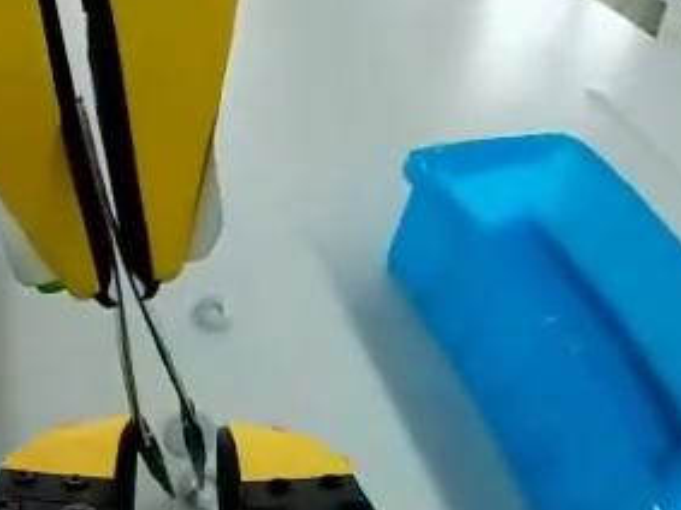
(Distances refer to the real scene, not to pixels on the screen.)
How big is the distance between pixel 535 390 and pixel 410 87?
0.257 meters

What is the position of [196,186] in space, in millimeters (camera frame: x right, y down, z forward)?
(-19, -9, 65)

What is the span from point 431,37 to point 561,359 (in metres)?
0.385

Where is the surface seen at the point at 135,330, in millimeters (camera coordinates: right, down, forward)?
(-70, 28, 168)

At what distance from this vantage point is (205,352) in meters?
0.170

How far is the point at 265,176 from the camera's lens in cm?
24.6

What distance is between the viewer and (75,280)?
0.058 m

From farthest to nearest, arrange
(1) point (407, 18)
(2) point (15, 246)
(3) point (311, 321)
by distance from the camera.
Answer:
(1) point (407, 18), (3) point (311, 321), (2) point (15, 246)

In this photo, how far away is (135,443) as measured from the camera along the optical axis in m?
0.095

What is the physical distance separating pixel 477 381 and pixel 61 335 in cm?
14.9

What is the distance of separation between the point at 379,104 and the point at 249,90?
86mm

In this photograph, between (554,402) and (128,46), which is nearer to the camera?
(128,46)

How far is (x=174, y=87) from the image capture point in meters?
0.062

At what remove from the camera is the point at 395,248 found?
8.40 inches

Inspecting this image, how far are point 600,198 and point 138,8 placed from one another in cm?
23.8

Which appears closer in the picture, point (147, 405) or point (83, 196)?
point (83, 196)

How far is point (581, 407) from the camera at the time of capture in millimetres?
137

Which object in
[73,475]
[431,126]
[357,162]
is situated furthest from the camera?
[431,126]

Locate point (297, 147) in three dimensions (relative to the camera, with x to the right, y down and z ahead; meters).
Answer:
(-0.023, -0.057, 0.270)

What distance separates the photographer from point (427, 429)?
17.2 cm

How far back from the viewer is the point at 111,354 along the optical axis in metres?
0.159

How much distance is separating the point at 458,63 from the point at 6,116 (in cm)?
41.8
